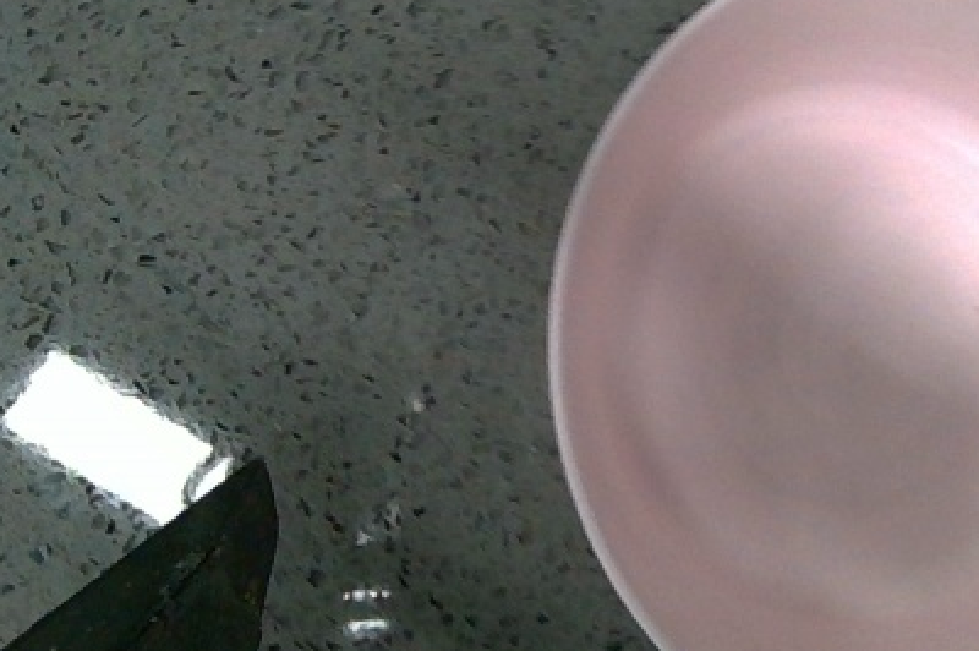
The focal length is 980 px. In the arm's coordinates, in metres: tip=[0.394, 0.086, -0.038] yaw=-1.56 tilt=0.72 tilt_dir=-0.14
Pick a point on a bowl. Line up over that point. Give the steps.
Bowl: at (945, 380)
Where the gripper would land: (616, 481)
Offset right in the image ≈ 0.066 m
Offset up in the image ≈ 0.017 m
Image right, in the arm's axes = (cos(yaw), sin(yaw)) = (cos(-1.56), sin(-1.56)) = (0.011, -1.000)
Image up, in the arm's axes = (-sin(yaw), cos(yaw)) = (1.000, 0.011)
Move = offset right × image right + offset up × image up = 0.066 × (0.011, -1.000) + 0.017 × (1.000, 0.011) = (0.018, -0.066) m
Target = tip + move = (0.394, 0.086) + (0.018, -0.066) = (0.412, 0.020) m
Distance to move = √(0.018² + (-0.066)²) = 0.068 m
Lined up before moving (within 0.02 m)? 0.068 ≥ 0.02, so no
